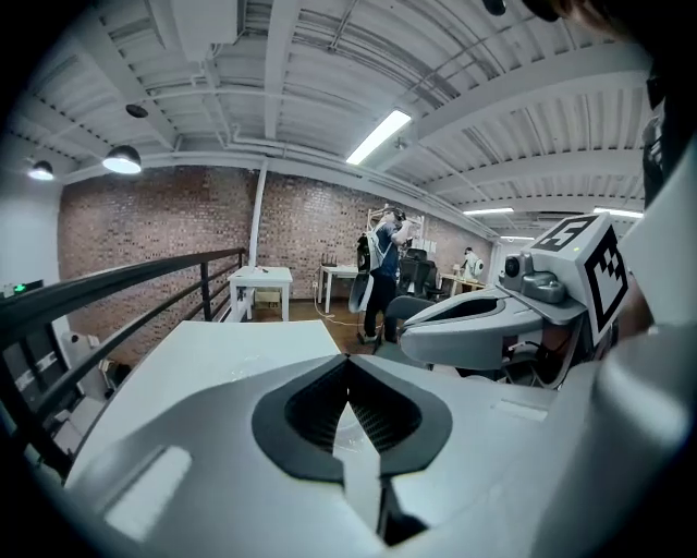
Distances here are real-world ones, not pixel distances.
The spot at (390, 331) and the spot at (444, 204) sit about 11.9 ft from each other.
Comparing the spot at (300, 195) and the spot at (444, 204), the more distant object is the spot at (444, 204).
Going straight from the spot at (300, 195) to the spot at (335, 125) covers 4.3 ft.
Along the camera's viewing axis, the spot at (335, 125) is 6.5 ft out.
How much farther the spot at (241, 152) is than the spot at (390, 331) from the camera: 1.4 ft.
